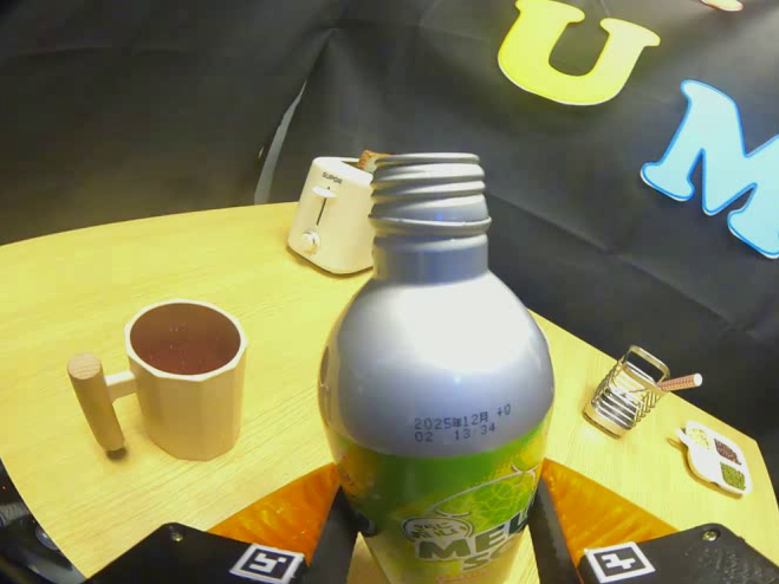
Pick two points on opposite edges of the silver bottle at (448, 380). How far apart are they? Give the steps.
True size ≈ 5.8 cm
Opposite edges: (319, 380), (553, 380)
Apparent size = 553 − 319 = 234 px
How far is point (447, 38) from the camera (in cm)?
70.0
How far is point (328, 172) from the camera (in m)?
0.550
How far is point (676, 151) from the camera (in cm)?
57.5
